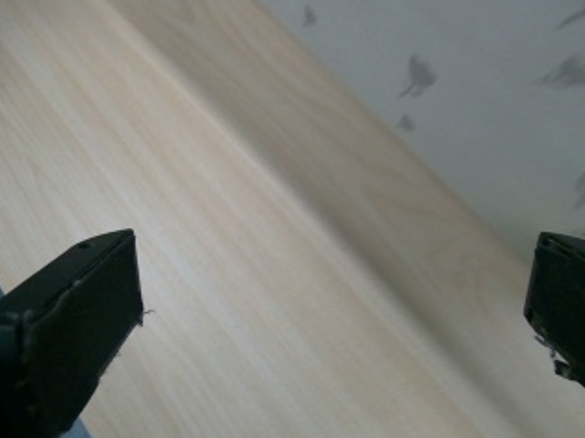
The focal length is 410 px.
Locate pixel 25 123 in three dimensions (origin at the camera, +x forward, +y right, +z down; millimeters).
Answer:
(319, -212, -76)

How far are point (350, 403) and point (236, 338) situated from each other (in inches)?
3.18

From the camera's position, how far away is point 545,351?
0.241m

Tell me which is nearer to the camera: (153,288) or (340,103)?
(153,288)

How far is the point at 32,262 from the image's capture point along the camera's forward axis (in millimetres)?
289

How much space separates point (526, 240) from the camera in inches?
9.13

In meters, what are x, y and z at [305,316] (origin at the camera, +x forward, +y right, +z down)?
(0.260, 0.008, 0.063)

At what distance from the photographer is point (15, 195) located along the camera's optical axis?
0.997ft

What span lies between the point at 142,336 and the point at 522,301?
24.5 centimetres

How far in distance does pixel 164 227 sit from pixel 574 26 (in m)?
0.249

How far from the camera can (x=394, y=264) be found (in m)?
0.263

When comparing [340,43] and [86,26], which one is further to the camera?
[86,26]

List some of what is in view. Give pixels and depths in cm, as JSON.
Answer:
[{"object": "patterned bin wall", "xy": [504, 99], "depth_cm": 16.8}]

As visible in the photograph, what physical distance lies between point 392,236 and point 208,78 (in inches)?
7.23

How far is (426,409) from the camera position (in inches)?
9.46

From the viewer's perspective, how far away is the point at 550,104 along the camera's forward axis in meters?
0.150

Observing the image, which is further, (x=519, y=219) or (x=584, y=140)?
(x=519, y=219)

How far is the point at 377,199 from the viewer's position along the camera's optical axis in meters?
0.275
